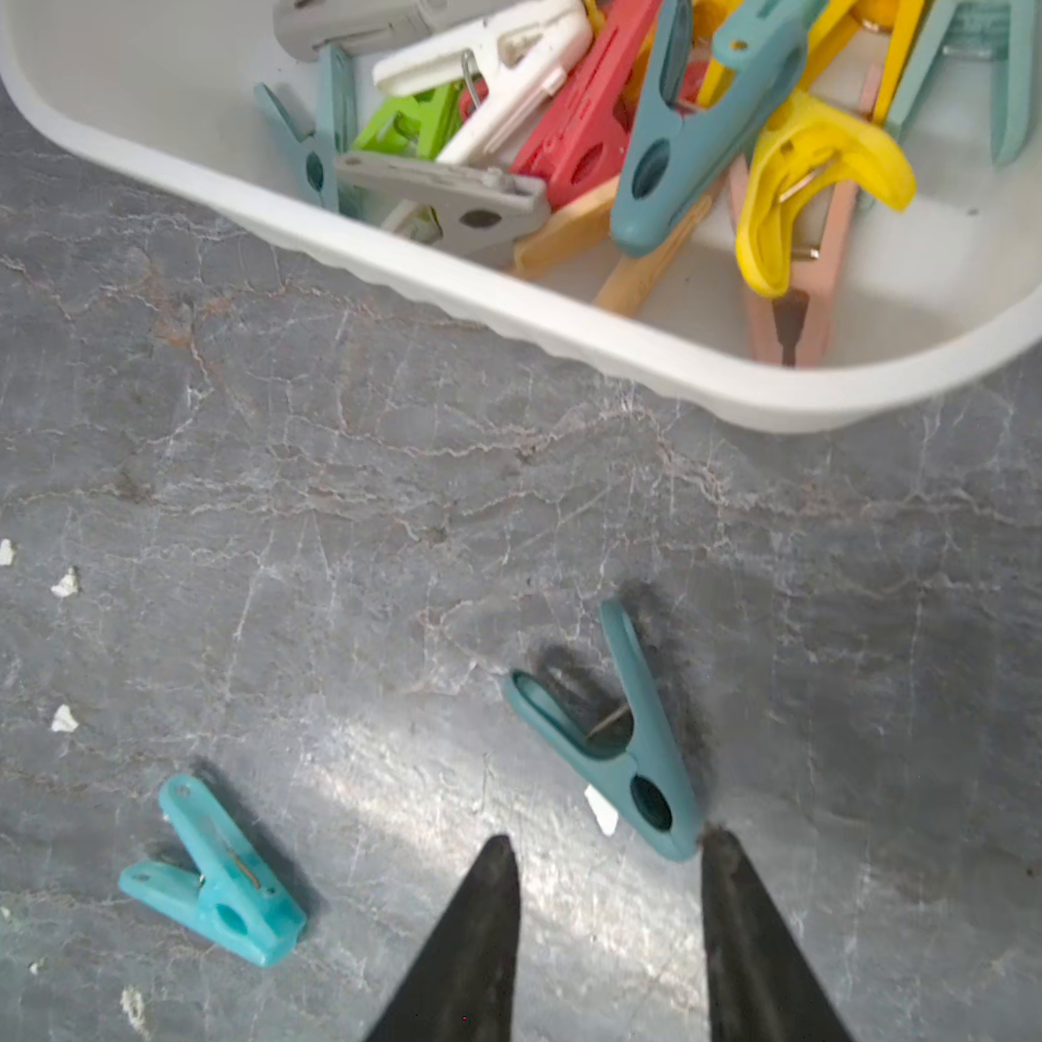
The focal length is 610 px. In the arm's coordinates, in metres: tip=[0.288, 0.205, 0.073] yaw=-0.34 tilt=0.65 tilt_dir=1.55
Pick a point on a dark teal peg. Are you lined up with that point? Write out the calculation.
Dark teal peg: pixel (661, 758)
Where the gripper would land if lowered straight down: (648, 795)
Gap right in the picture ≈ 0.004 m
Gap up in the picture ≈ 0.008 m
Picture right, in the arm's axes = (cos(yaw), sin(yaw)) = (cos(-0.34), sin(-0.34)) = (0.943, -0.333)
Picture up, in the arm's axes = (-sin(yaw), cos(yaw)) = (0.333, 0.943)
Move = gap right · picture right + gap up · picture up = 0.004 · (0.943, -0.333) + 0.008 · (0.333, 0.943) = (0.006, 0.006) m
Target = tip + move = (0.288, 0.205) + (0.006, 0.006) = (0.294, 0.211) m
Distance to move = √(0.006² + 0.006²) = 0.008 m
Lined up (within 0.02 m)? 0.008 < 0.02, so yes
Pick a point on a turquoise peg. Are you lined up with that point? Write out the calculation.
Turquoise peg: pixel (218, 880)
Where the gripper would land if lowered straight down: (648, 795)
Gap right in the picture ≈ -0.119 m
Gap up in the picture ≈ -0.029 m
Picture right, in the arm's axes = (cos(yaw), sin(yaw)) = (cos(-0.34), sin(-0.34)) = (0.943, -0.333)
Picture up, in the arm's axes = (-sin(yaw), cos(yaw)) = (0.333, 0.943)
Move = gap right · picture right + gap up · picture up = -0.119 · (0.943, -0.333) + (-0.029) · (0.333, 0.943) = (-0.122, 0.012) m
Target = tip + move = (0.288, 0.205) + (-0.122, 0.012) = (0.166, 0.217) m
Distance to move = √((-0.122)² + 0.012²) = 0.123 m
Lined up (within 0.02 m)? 0.123 ≥ 0.02, so no
